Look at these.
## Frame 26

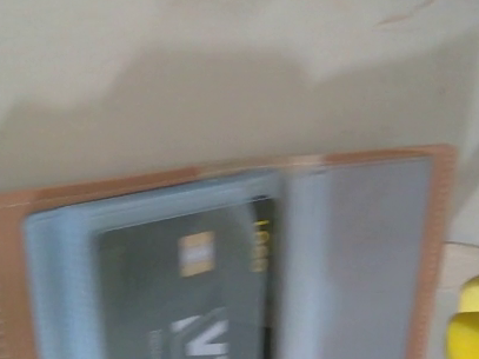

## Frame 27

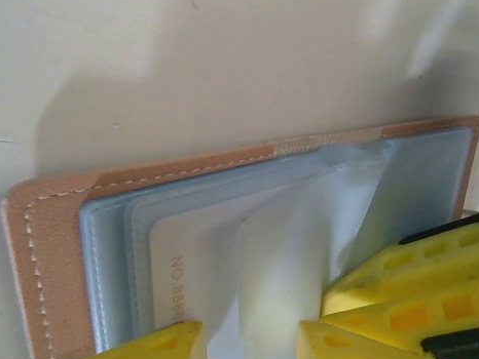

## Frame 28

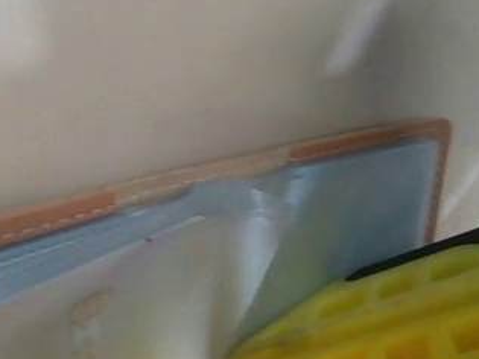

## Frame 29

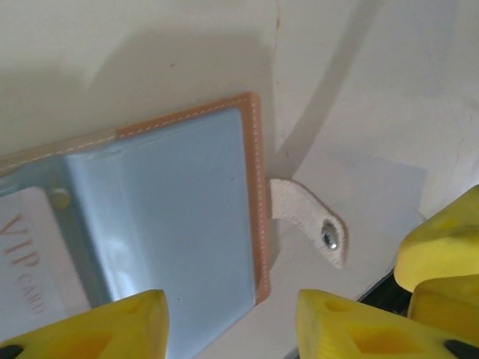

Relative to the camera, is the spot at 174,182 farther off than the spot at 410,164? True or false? false
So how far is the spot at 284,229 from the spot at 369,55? That's roughly 4.0 inches.
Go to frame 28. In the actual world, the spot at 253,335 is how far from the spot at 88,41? Somewhere around 2.8 inches.
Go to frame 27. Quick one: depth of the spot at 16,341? Around 3.2 inches.
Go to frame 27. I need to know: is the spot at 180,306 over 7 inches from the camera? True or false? false
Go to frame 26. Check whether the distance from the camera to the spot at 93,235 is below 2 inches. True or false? false
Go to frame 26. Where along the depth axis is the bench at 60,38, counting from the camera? The camera is 4.0 inches from the bench at 60,38.
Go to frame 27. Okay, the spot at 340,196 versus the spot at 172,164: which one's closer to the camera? The spot at 172,164 is in front.
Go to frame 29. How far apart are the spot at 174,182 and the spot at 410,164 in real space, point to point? The distance is about 8.2 inches.
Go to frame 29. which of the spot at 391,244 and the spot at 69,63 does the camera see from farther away The spot at 391,244 is further.
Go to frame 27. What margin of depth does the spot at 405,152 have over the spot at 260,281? The spot at 405,152 is 0.9 inches farther back.
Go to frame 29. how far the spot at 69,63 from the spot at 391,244 Close to 10.5 inches.
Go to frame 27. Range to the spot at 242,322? It's about 4.1 inches away.
